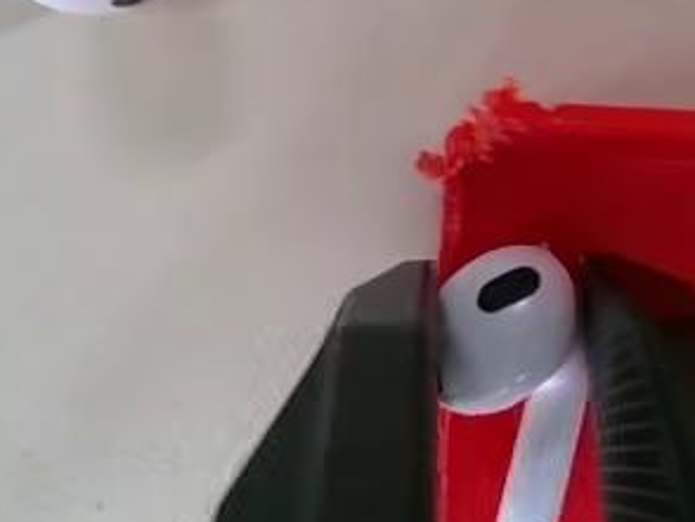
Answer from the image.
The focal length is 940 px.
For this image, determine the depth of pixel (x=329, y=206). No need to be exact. Roughly 0.12 metres.
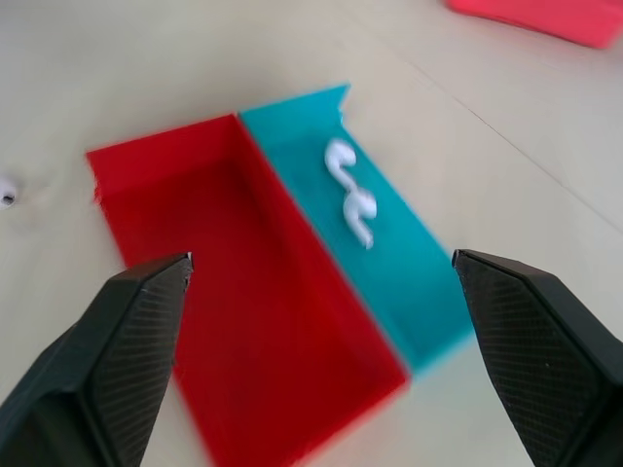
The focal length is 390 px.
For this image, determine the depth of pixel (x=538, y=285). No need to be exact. Roughly 0.07 metres.
